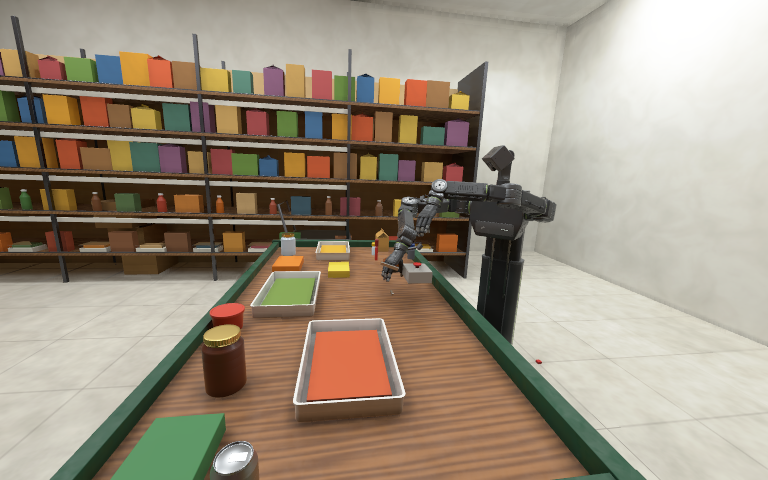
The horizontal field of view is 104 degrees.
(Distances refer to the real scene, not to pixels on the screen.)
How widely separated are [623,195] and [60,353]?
5.895m

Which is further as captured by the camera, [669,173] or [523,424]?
[669,173]

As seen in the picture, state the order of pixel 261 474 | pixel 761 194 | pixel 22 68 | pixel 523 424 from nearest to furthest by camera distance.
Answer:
pixel 261 474
pixel 523 424
pixel 761 194
pixel 22 68

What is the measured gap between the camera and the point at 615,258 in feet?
13.348

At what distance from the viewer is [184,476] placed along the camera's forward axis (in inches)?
20.99

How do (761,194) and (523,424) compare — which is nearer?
(523,424)

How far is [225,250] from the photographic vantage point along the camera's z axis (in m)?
3.617

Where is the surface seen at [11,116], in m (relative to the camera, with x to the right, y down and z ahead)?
(-3.779, -1.253, 3.068)

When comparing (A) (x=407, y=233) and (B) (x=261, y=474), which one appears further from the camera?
(A) (x=407, y=233)

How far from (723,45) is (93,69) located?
6253 mm

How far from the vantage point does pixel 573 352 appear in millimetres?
2415

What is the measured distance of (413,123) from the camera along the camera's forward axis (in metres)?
3.608

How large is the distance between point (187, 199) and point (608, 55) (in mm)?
5793

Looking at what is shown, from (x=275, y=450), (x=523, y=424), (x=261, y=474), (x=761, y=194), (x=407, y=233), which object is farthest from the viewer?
(x=761, y=194)

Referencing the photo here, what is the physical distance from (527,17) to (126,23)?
580.1 cm

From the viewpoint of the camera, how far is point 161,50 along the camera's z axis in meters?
4.244

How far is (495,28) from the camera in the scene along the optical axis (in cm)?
480.7

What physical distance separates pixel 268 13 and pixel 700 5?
513.6 cm

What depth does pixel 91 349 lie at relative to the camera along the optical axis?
2.209 metres

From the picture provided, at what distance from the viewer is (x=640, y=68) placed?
374.7 centimetres

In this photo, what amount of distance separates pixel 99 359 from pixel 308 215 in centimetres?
216.9

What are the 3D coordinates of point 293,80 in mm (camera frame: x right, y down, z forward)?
(-991, -1747, 3313)

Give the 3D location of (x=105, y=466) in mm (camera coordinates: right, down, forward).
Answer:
(-545, 443, 591)
